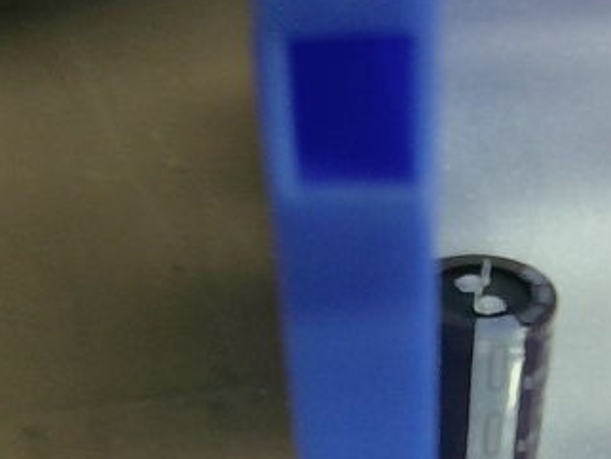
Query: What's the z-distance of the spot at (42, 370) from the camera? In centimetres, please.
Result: 26.5 centimetres
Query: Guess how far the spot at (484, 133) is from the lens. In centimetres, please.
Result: 24.8 centimetres
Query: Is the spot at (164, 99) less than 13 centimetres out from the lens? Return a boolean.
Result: false
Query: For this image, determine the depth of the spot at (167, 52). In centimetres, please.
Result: 23.5 centimetres
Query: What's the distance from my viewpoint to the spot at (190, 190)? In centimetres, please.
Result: 25.0 centimetres
